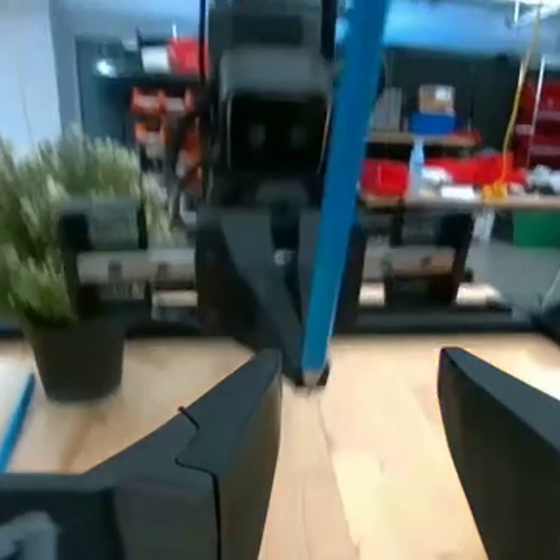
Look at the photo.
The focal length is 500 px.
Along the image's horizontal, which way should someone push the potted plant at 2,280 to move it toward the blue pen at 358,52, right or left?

right

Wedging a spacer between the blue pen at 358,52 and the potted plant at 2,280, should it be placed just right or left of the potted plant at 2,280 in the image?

right

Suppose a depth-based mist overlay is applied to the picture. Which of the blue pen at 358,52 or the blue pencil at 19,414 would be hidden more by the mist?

the blue pencil

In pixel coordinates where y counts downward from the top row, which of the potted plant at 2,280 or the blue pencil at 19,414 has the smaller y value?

the potted plant

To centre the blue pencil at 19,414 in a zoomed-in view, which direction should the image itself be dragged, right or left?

right

